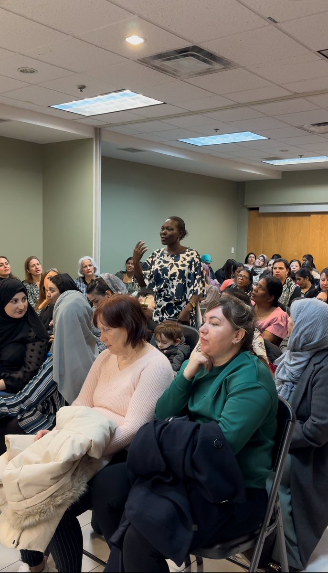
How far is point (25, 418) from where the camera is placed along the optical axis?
2.58m

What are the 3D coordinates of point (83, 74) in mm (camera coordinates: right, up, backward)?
(-759, 1996, -4762)

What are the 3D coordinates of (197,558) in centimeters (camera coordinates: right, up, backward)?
(11, -93, -173)

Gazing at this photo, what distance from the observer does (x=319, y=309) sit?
7.71ft

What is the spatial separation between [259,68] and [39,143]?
14.2ft

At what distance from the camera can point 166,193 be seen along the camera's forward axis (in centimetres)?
1070

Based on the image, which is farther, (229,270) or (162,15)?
(229,270)

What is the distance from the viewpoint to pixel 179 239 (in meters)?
4.11

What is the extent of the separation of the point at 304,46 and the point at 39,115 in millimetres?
3640

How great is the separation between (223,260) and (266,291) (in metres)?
8.65

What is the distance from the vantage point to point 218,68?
4.52m

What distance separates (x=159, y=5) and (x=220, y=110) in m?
2.77

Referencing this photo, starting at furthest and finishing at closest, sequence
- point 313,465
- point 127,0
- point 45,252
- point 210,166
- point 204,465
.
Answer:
point 210,166 → point 45,252 → point 127,0 → point 313,465 → point 204,465

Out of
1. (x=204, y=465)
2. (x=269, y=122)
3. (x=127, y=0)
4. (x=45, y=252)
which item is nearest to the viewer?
(x=204, y=465)

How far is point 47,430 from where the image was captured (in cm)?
214

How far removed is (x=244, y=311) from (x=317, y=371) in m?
0.55

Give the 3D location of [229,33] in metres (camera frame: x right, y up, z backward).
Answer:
(0.49, 1.88, -3.76)

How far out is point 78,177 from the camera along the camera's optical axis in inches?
291

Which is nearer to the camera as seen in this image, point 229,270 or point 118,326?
point 118,326

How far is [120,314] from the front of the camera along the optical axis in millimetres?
2250

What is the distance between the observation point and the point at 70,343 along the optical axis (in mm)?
2600

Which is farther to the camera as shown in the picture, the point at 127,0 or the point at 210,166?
the point at 210,166

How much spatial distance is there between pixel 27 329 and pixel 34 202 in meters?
5.37
